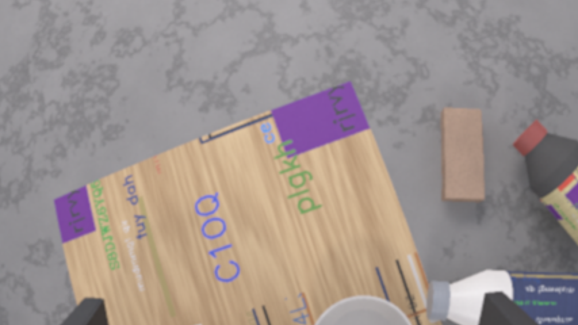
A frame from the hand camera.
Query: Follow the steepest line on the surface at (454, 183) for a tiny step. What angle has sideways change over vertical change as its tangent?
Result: About 90°.
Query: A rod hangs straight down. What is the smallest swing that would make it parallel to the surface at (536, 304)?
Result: About 85°.
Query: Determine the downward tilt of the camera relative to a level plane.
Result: About 75°.
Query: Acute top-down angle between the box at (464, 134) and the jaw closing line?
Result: About 86°.
